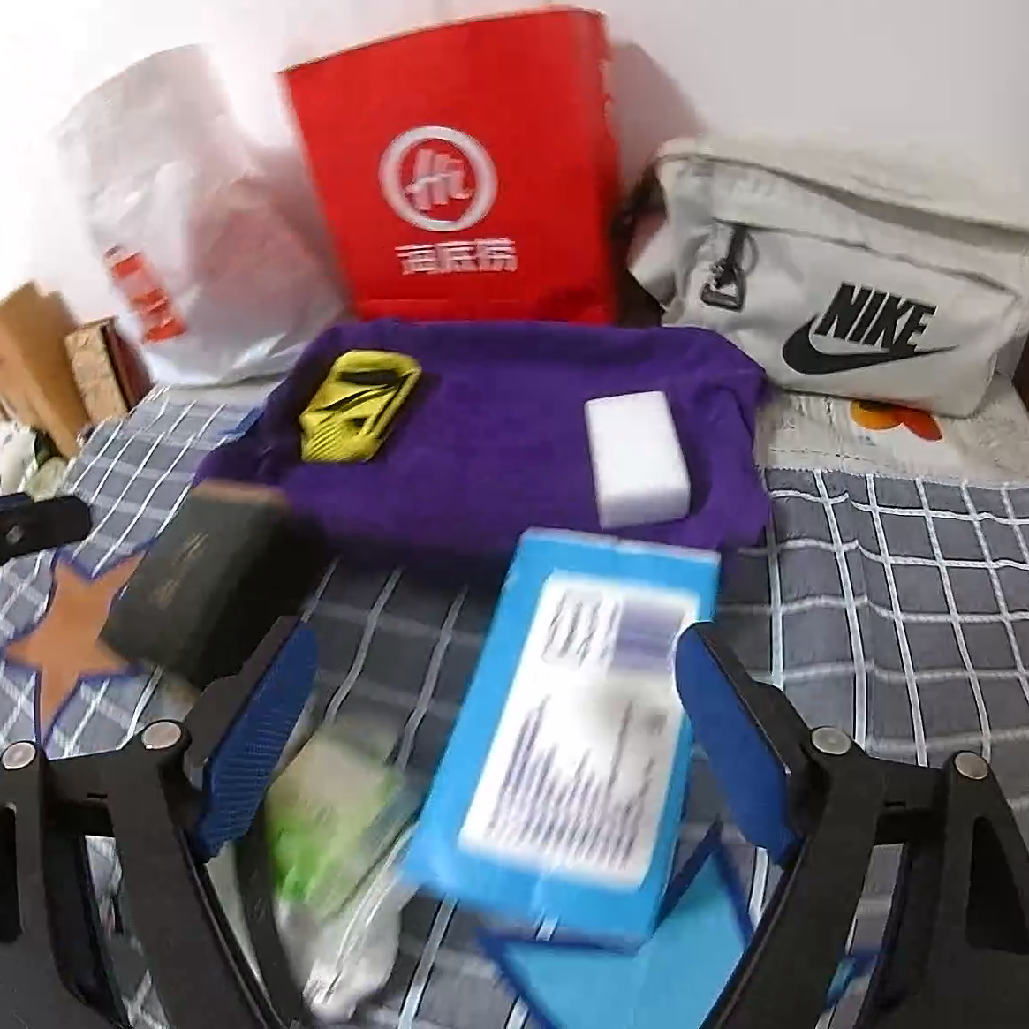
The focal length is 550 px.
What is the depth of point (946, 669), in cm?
19.8
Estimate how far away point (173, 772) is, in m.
0.063
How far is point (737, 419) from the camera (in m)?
0.307
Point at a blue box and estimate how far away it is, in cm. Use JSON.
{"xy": [581, 730], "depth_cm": 17.6}
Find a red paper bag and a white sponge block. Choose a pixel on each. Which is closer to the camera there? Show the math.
Red paper bag: at (457, 173), depth ≈ 34.3 cm
White sponge block: at (639, 460), depth ≈ 29.6 cm
Compare the depths: 29.6 < 34.3
Closer: white sponge block
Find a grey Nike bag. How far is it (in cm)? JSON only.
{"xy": [846, 288], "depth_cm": 29.5}
